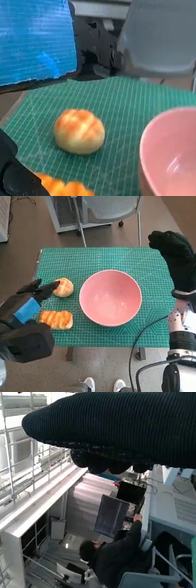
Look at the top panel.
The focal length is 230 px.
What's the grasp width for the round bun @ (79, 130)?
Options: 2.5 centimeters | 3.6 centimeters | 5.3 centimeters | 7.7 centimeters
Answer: 7.7 centimeters
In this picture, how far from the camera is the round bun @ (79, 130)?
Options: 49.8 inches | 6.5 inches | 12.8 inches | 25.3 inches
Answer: 12.8 inches
